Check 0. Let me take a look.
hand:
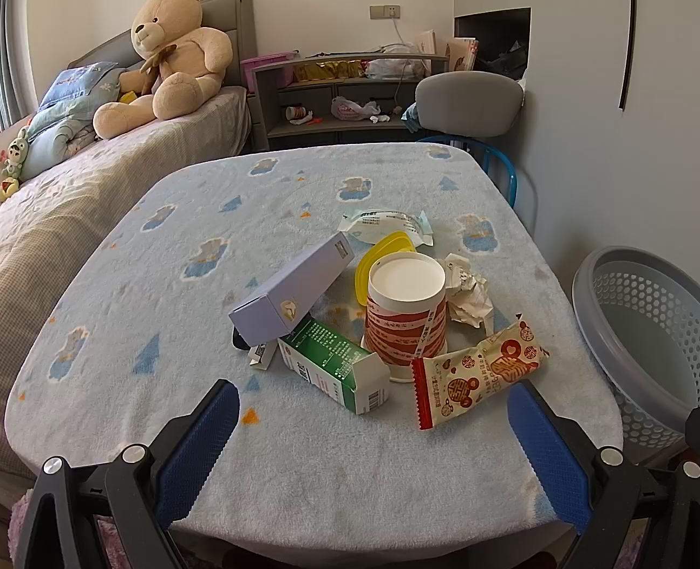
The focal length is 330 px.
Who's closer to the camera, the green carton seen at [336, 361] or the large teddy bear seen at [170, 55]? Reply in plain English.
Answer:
Looks like the green carton.
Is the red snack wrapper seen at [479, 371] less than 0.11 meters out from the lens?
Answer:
no
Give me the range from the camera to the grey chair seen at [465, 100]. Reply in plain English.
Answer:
Looks like 0.861 meters.
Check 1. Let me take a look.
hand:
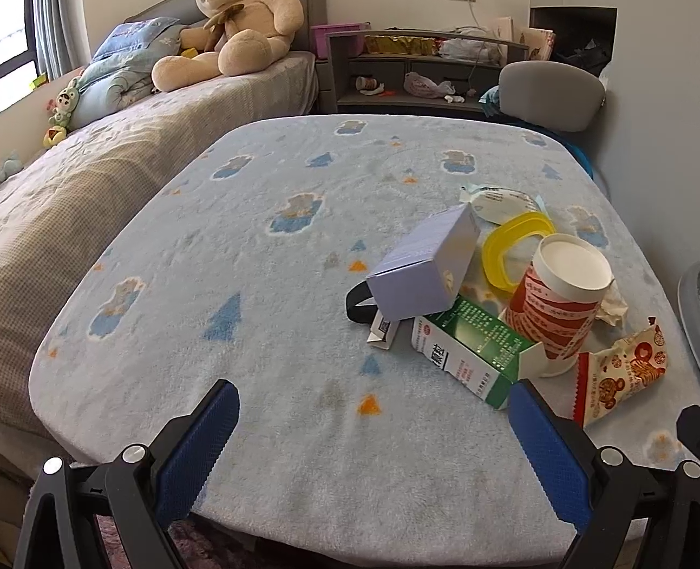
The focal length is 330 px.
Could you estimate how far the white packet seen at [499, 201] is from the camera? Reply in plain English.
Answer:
0.310 meters, roughly.
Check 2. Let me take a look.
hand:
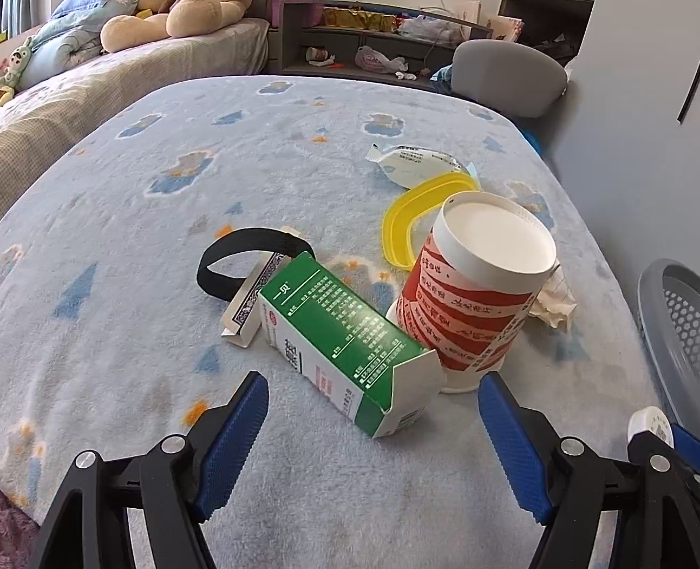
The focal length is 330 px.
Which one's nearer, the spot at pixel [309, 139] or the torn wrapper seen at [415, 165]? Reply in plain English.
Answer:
The torn wrapper seen at [415, 165] is closer.
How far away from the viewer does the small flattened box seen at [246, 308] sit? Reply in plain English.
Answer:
Looks like 0.168 meters.
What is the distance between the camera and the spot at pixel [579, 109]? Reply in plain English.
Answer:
That's 0.683 meters.
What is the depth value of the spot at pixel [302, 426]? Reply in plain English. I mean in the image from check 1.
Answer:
0.195 meters.
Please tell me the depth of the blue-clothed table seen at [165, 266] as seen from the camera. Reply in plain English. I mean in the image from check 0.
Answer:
It's 0.398 meters away.
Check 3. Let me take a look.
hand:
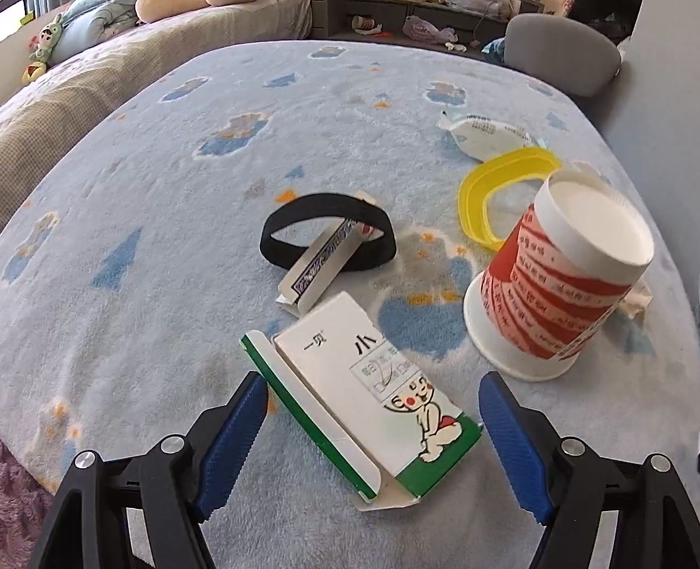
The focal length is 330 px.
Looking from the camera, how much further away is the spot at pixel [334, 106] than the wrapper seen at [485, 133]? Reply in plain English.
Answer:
Around 0.074 meters, I think.
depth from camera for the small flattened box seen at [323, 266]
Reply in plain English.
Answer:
The small flattened box seen at [323, 266] sits about 0.164 meters away.
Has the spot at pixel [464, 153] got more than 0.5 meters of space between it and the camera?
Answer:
no
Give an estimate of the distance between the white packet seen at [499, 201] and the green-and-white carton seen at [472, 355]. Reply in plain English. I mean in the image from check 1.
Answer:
Roughly 0.198 meters.
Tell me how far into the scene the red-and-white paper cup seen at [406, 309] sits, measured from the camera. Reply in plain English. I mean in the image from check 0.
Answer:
Looks like 0.210 meters.
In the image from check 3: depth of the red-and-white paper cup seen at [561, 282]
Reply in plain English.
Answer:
0.101 meters from the camera.
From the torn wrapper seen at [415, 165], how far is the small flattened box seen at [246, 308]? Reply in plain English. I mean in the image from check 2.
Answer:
~0.183 meters
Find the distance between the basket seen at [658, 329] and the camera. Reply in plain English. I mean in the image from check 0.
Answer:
0.324 meters, roughly.
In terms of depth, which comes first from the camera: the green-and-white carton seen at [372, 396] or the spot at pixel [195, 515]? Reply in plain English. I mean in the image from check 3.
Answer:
The spot at pixel [195, 515] is nearer the lens.
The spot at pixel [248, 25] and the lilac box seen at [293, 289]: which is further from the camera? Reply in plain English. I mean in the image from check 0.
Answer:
That's the spot at pixel [248, 25].
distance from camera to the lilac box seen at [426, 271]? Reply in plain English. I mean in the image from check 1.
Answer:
Roughly 0.172 meters.
